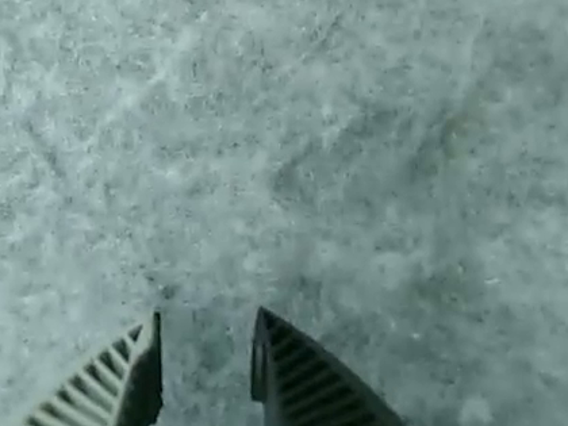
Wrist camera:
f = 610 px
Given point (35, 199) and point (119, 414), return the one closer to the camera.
Point (119, 414).
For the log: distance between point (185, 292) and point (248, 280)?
My estimate is 1.6 centimetres.
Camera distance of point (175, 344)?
The depth is 14.5 centimetres.
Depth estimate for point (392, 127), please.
Close to 16.1 centimetres.
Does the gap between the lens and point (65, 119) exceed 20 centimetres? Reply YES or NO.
NO
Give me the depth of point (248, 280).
About 14.8 centimetres from the camera.
